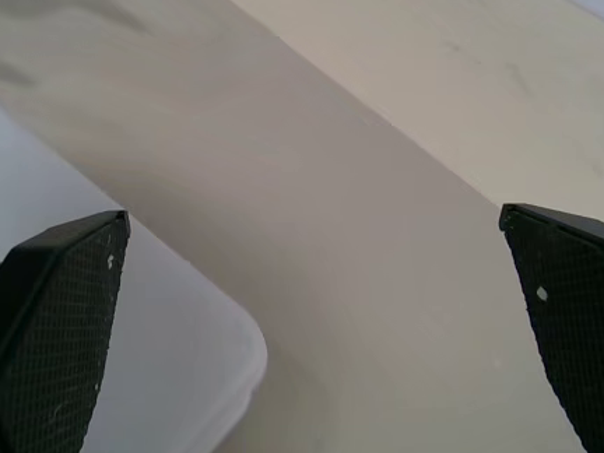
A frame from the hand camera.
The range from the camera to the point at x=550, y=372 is 0.090 meters.
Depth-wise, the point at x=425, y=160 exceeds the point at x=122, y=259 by 0.185 meters.
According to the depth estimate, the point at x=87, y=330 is 0.081 meters from the camera.
